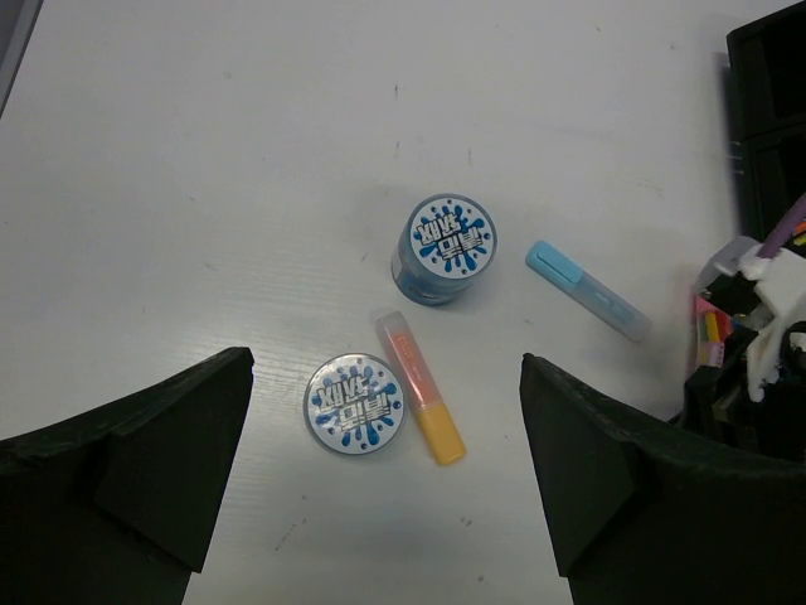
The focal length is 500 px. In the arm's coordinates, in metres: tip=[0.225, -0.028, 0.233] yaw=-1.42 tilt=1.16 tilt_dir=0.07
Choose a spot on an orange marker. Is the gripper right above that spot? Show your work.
Orange marker: at (432, 416)
Going straight down, the gripper lands at: (347, 402)
Error right in the picture ≈ 0.064 m
Error up in the picture ≈ -0.005 m
Picture right, in the arm's axes = (cos(yaw), sin(yaw)) = (cos(-1.42), sin(-1.42)) = (0.150, -0.989)
Picture up, in the arm's axes = (-sin(yaw), cos(yaw)) = (0.989, 0.150)
Move = error right × picture right + error up × picture up = 0.064 × (0.150, -0.989) + (-0.005) × (0.989, 0.150) = (0.005, -0.064) m
New position = tip + move = (0.225, -0.028) + (0.005, -0.064) = (0.230, -0.092) m
Length of the move = √(0.005² + (-0.064)²) = 0.064 m
Lined up (within 0.02 m)? 0.064 ≥ 0.02, so no
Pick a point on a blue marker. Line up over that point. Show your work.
Blue marker: at (544, 257)
Going straight down, the gripper lands at: (347, 402)
Error right in the picture ≈ 0.157 m
Error up in the picture ≈ 0.123 m
Picture right, in the arm's axes = (cos(yaw), sin(yaw)) = (cos(-1.42), sin(-1.42)) = (0.150, -0.989)
Picture up, in the arm's axes = (-sin(yaw), cos(yaw)) = (0.989, 0.150)
Move = error right × picture right + error up × picture up = 0.157 × (0.150, -0.989) + 0.123 × (0.989, 0.150) = (0.145, -0.137) m
New position = tip + move = (0.225, -0.028) + (0.145, -0.137) = (0.370, -0.165) m
Length of the move = √(0.145² + (-0.137)²) = 0.199 m
Already lined up (within 0.02 m)? 0.199 ≥ 0.02, so no
